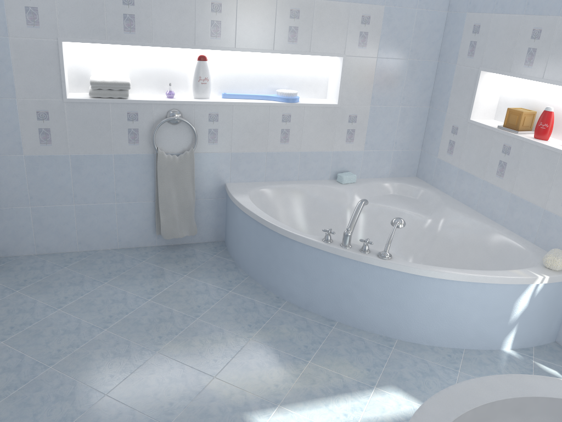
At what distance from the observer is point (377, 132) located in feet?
11.9

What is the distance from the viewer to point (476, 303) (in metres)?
2.48

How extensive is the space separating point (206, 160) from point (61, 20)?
3.81 ft

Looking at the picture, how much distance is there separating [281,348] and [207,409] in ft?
1.76

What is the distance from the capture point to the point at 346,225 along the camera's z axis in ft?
11.4

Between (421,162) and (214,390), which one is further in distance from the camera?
(421,162)

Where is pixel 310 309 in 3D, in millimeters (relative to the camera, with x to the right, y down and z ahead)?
(171, 561, 2789)

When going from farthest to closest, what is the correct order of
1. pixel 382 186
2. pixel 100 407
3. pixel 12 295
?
pixel 382 186 > pixel 12 295 > pixel 100 407

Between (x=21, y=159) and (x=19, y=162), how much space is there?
2cm

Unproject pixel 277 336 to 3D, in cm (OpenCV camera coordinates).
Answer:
(-2, 66, 256)

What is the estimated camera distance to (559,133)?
284cm

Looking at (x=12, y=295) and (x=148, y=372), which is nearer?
(x=148, y=372)

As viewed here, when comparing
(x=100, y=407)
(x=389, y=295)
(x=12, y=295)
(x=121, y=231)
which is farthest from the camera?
(x=121, y=231)

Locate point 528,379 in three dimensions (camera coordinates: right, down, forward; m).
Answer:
(0.56, 0.38, 1.10)

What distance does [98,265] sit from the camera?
309 centimetres

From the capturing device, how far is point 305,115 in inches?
133

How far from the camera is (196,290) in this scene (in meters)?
2.90

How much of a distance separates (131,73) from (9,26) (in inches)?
27.9

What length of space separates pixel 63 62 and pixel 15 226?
1.07m

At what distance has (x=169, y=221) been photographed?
326 centimetres

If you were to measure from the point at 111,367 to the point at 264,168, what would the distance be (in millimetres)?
1701

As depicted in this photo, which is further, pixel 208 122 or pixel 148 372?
pixel 208 122

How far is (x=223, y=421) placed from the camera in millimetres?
2004
